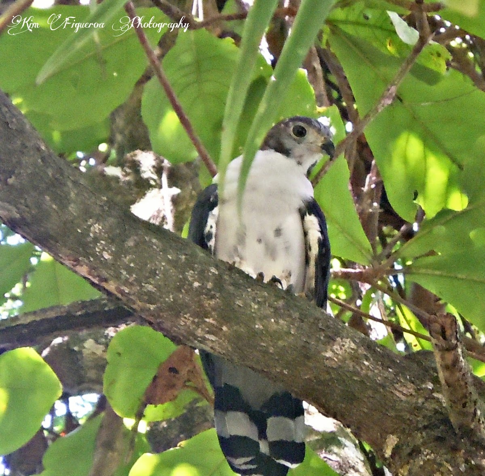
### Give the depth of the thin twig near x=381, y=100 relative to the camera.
0.924 meters.

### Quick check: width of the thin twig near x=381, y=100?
Close to 0.010 meters.

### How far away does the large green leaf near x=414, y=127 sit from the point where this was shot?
It's 0.980 meters away.

